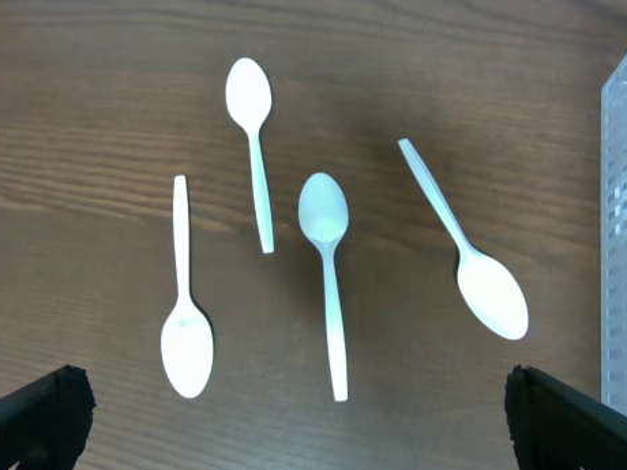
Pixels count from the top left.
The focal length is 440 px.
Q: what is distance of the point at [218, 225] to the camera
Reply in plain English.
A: Roughly 13.5 inches from the viewpoint.
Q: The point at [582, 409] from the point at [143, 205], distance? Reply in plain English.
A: ~13.2 inches
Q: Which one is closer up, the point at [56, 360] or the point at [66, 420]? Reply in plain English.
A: That would be the point at [66, 420].
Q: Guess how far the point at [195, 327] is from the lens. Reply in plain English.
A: Close to 12.4 inches.
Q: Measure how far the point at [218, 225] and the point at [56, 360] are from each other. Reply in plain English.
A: About 6.1 inches, straight-line.
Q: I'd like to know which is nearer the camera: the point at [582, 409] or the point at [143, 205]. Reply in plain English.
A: Pretty sure it's the point at [582, 409].
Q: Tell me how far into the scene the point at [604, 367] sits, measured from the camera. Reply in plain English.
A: Roughly 11.5 inches.
